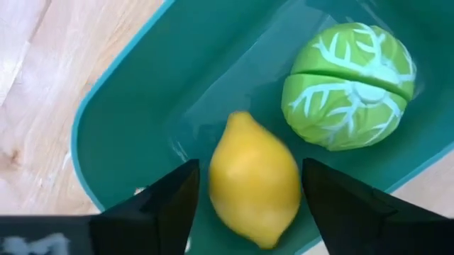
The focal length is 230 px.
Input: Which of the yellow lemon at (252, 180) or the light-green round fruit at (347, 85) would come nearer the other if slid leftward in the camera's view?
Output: the light-green round fruit
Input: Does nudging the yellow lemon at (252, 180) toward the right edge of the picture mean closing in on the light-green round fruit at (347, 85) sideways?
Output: yes
